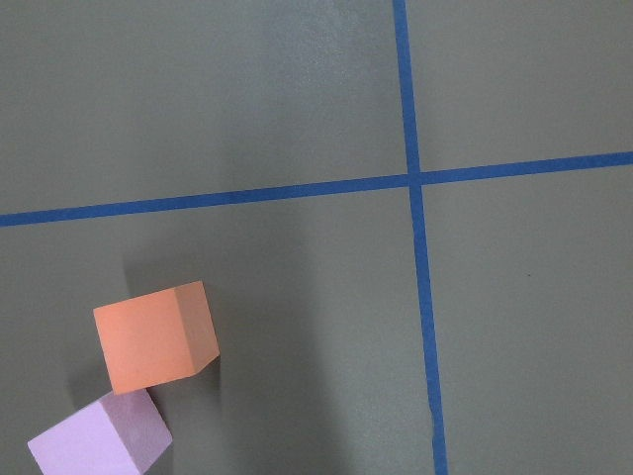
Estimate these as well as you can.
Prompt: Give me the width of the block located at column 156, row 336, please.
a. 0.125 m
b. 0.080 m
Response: b.

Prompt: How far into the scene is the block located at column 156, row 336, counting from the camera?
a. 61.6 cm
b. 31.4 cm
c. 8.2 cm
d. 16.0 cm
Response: b.

